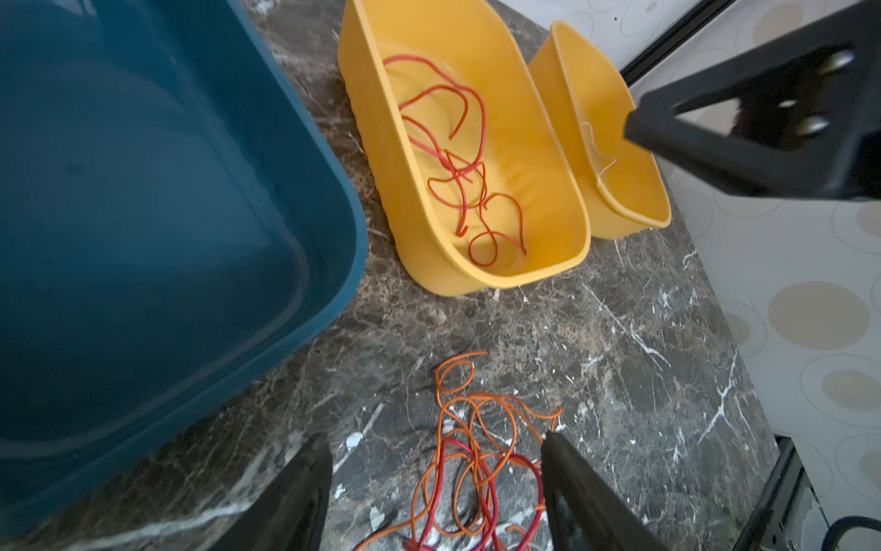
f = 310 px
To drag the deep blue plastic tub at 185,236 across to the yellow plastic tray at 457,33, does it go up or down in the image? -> Up
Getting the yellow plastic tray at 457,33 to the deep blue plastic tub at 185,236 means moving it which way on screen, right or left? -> Left
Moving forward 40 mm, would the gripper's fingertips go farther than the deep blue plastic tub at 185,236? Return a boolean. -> False
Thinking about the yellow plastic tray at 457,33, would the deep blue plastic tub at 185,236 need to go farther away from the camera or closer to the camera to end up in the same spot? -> Farther
